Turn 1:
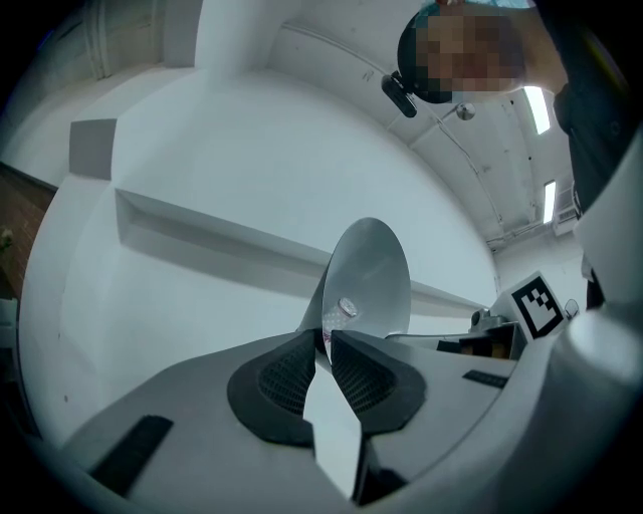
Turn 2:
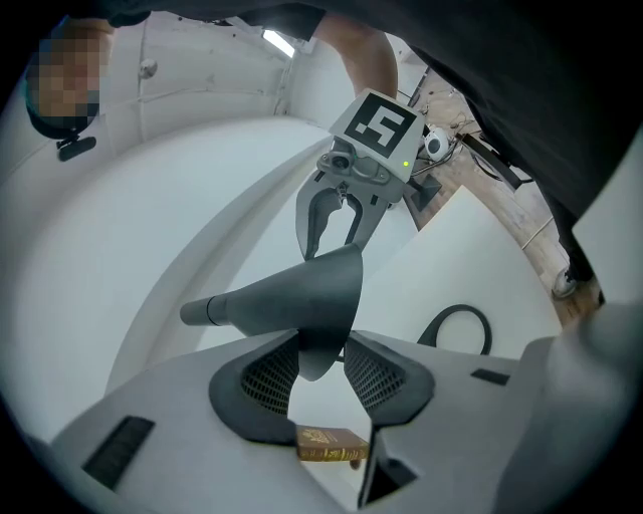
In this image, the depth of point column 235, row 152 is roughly 96.1 centimetres.
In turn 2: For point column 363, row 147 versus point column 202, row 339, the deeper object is point column 202, row 339.
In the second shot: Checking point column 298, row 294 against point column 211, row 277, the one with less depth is point column 298, row 294.
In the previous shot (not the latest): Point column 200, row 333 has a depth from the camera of 40.5 centimetres.
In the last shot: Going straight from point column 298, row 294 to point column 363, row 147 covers 14.6 centimetres.
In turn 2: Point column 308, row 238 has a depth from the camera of 17.7 centimetres.
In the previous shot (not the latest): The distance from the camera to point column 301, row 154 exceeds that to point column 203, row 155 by 19.9 centimetres.
